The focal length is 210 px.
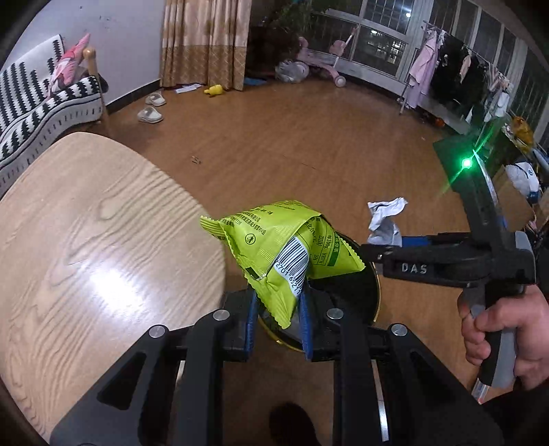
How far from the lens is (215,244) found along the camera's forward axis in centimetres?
15.5

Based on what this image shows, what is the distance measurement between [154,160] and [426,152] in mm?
1913

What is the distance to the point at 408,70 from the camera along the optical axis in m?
1.879

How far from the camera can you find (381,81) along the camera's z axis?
2.141 meters

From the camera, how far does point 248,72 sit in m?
1.713

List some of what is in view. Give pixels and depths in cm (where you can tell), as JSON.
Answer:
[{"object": "clothes rack", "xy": [446, 65]}, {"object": "dark window wall", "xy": [384, 38]}, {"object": "sofa", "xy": [31, 103]}, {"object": "wood-plank floor", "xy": [292, 137], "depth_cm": 108.3}]

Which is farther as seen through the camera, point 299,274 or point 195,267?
point 195,267

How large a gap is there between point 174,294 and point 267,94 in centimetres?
173.4

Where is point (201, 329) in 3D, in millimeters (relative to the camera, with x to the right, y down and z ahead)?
(-26, 39, 66)

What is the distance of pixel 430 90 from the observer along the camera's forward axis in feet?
5.834

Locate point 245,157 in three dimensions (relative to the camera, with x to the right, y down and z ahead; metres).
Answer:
(-0.135, -0.293, 0.924)

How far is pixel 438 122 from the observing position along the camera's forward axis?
6.571 ft

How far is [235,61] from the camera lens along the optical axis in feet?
4.278

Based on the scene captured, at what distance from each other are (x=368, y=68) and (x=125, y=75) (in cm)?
283.9

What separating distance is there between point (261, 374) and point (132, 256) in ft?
1.538

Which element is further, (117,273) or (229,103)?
(229,103)

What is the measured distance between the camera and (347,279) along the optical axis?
362 mm

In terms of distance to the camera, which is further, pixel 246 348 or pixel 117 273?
pixel 117 273
